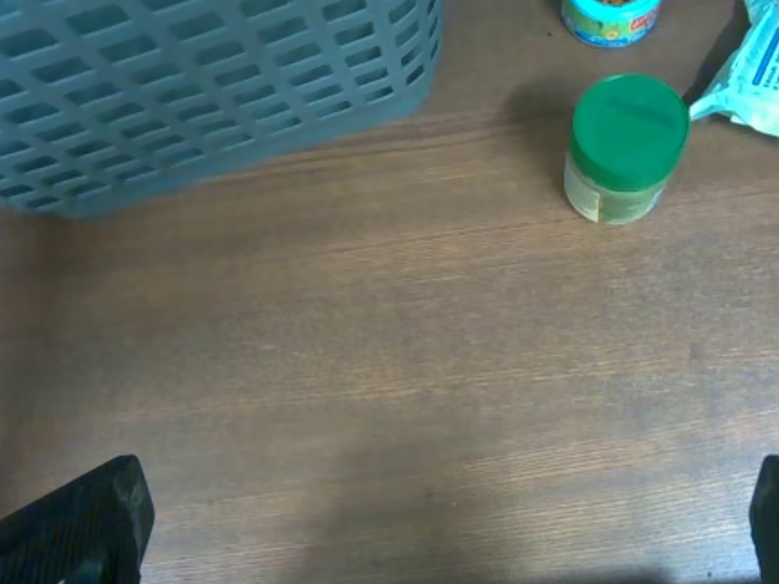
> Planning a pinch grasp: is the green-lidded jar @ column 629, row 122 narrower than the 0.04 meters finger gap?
Nope.
